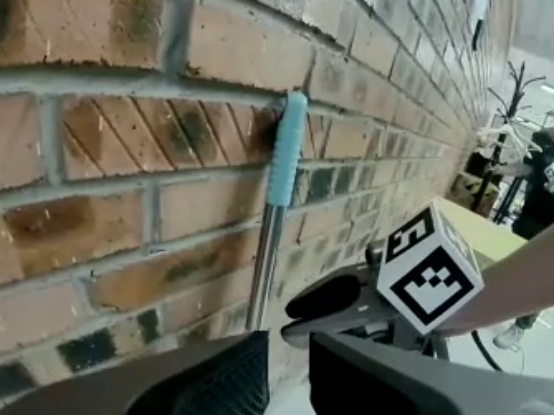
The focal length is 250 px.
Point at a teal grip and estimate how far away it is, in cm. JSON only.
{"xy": [290, 131], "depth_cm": 20.6}
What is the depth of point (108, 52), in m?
0.101
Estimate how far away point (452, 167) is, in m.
1.389
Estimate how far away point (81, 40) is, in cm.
8.8
